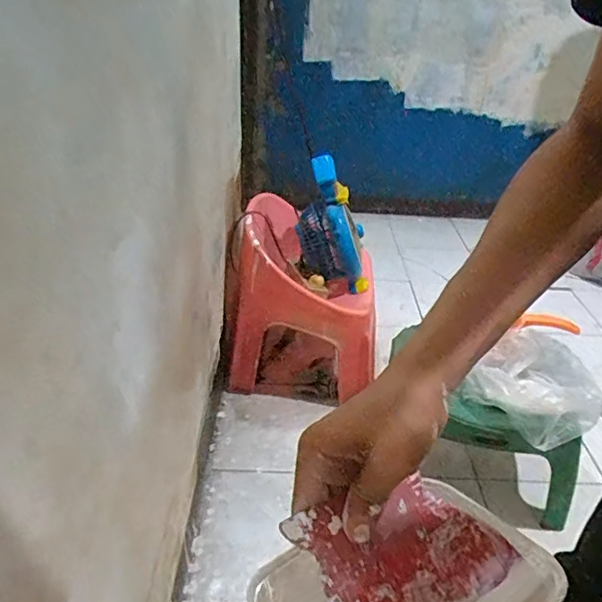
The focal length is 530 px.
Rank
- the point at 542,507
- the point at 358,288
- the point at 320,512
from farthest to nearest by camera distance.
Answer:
1. the point at 358,288
2. the point at 542,507
3. the point at 320,512

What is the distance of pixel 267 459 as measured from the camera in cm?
116.9

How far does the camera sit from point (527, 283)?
37.5 cm

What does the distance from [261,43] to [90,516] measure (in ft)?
5.688

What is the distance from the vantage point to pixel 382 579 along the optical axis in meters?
0.292

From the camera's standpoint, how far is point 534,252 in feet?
1.247

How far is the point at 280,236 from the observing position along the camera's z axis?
1381 mm

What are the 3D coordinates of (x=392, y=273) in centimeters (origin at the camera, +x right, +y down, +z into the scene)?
(36.5, -11.1, 212.2)

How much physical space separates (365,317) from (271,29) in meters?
1.152

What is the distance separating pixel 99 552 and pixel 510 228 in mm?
449

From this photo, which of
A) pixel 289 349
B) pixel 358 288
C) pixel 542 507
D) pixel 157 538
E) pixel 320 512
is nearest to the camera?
pixel 320 512

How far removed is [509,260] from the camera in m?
0.383

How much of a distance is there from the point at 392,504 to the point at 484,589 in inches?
2.60

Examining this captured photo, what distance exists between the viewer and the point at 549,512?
1.034 metres

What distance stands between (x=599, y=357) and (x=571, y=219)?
151.7cm

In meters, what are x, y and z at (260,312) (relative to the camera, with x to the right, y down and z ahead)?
(-0.092, 0.026, 1.209)

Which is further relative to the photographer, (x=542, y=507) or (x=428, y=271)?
(x=428, y=271)

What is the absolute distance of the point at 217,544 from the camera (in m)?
0.999

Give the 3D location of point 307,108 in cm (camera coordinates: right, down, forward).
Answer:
(2.3, -71.6, 197.8)

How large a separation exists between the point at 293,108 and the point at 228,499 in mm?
1460

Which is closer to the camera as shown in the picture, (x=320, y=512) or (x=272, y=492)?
(x=320, y=512)

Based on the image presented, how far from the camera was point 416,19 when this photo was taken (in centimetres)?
191.8

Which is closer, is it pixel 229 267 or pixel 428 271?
pixel 229 267
